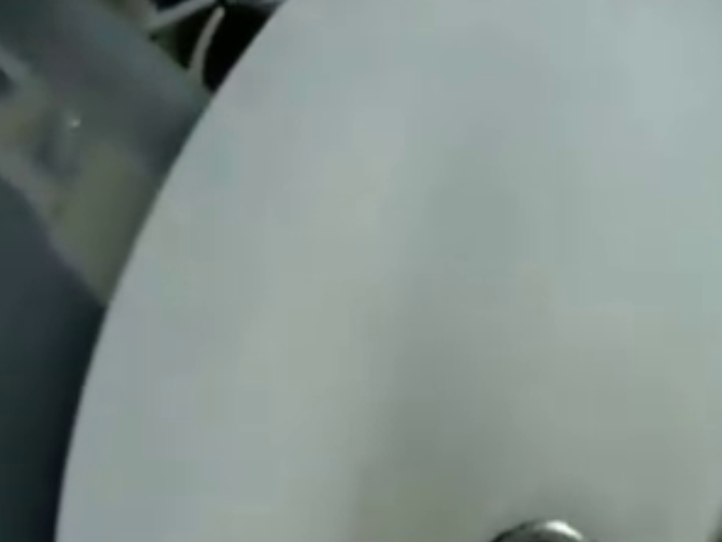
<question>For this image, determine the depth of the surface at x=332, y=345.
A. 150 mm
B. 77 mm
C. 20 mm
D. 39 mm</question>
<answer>A</answer>
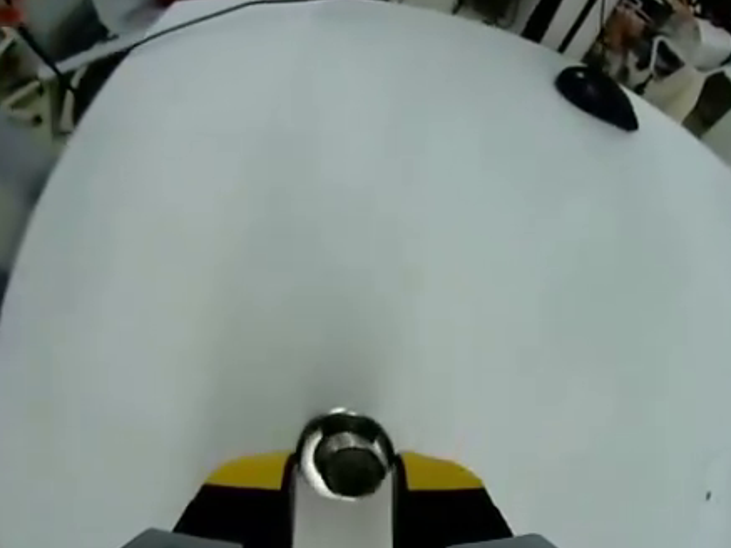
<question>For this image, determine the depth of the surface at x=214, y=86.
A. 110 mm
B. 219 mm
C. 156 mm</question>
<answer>B</answer>
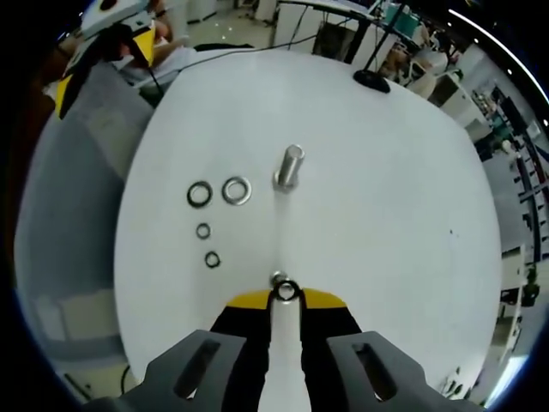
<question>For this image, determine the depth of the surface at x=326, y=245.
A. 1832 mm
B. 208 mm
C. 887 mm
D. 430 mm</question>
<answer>B</answer>
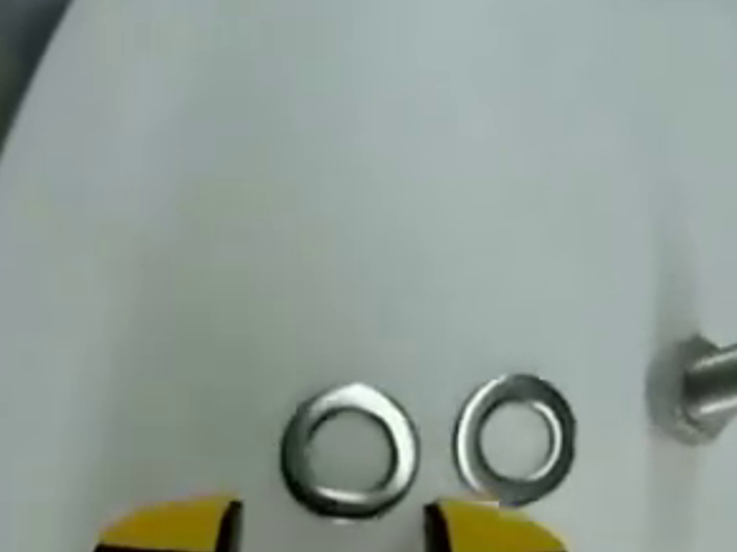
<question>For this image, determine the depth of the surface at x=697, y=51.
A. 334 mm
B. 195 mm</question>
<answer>B</answer>
